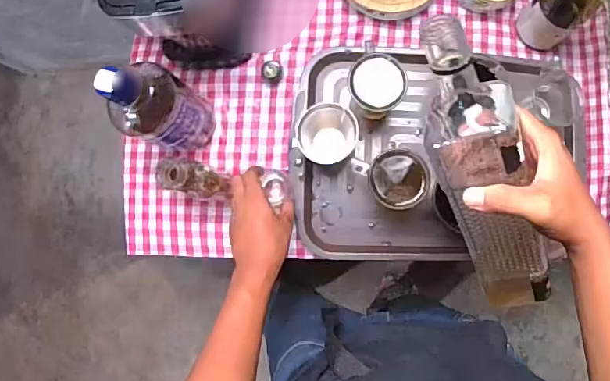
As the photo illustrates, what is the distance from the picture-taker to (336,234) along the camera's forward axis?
0.683m

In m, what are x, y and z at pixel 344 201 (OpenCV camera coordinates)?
(0.057, 0.016, 0.687)

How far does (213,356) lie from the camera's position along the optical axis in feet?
1.520

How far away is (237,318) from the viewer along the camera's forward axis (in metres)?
0.500

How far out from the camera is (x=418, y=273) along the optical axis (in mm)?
1358

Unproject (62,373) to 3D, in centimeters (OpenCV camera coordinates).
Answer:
(-88.8, 59.6, 145.4)

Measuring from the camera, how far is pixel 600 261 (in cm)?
32.3

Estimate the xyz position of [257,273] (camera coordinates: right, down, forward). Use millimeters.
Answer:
(-55, 92, 536)

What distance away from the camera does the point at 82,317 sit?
144.1 cm

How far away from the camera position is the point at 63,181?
148.7 centimetres

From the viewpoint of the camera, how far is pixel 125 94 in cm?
46.5

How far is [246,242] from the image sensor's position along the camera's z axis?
1.841 ft
